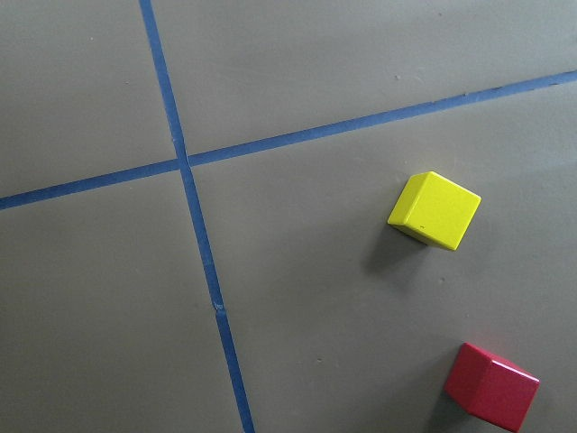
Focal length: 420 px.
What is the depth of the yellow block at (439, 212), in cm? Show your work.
True span ≈ 6.2 cm
Edges: (401, 193), (467, 226)
Span in the image = √((467 − 401)² + (226 − 193)²) = 74 px
Depth = focal length × true span ÷ span in the image = 420 × 6.2 ÷ 74 = 35.2 cm
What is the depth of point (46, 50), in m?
0.360
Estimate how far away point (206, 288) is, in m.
0.374
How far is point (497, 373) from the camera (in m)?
0.347
